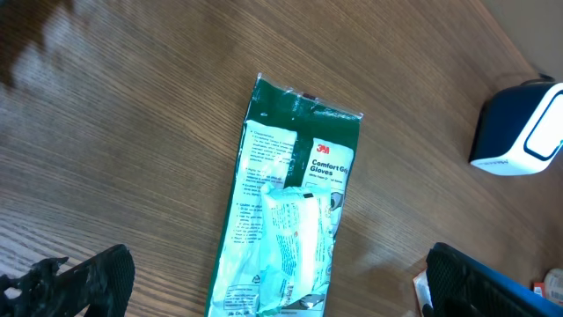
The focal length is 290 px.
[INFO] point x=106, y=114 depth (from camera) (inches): 9
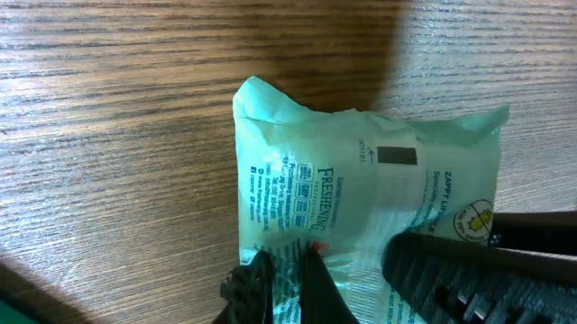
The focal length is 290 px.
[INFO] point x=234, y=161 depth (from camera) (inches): 4
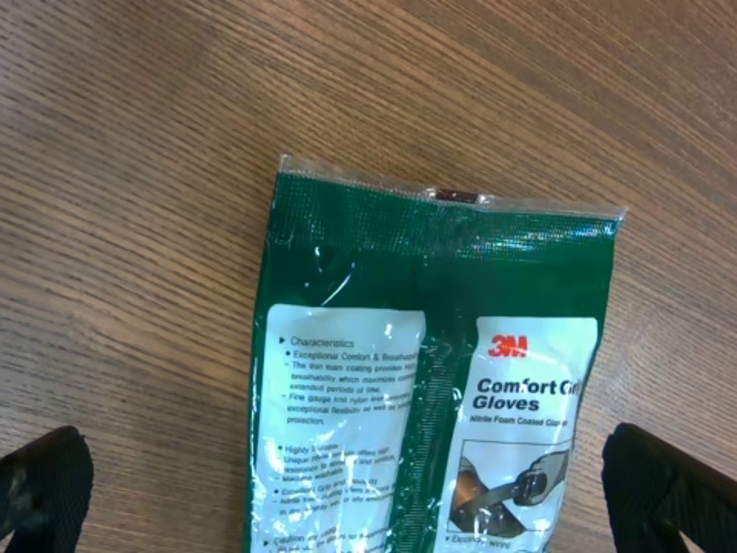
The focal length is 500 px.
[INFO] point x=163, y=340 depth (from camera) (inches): 6
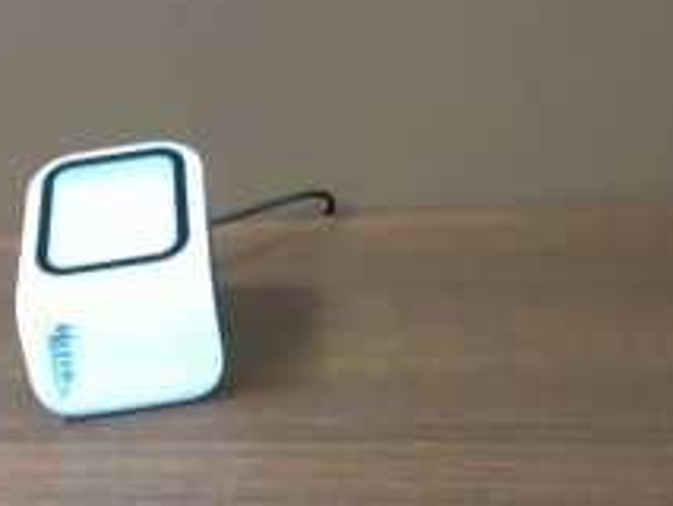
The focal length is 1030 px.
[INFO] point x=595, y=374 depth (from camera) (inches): 18
